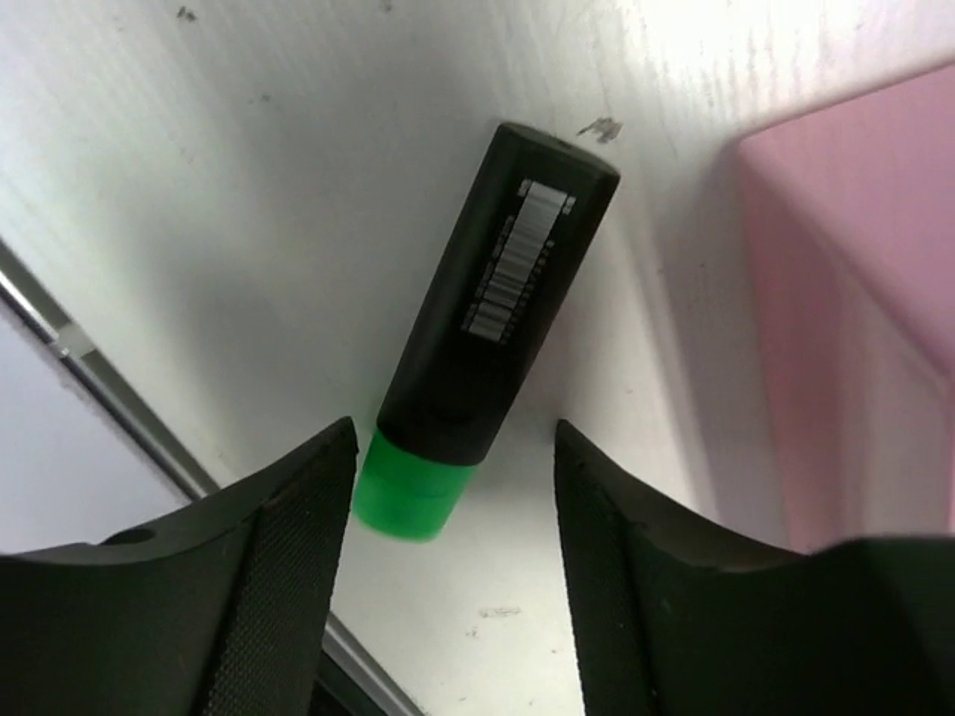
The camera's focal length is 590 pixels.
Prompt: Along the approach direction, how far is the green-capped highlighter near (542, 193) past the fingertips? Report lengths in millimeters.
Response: 7mm.

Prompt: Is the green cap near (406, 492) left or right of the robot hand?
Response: Left.

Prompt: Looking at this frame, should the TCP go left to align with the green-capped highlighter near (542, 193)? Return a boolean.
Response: False

